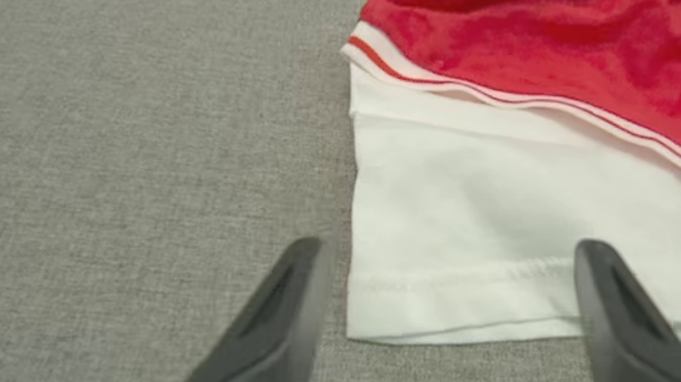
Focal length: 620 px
Find the distance between the garment at 635,45 and the camera. Use inches. Answer in a sentence.
Answer:
It's about 9.1 inches away.
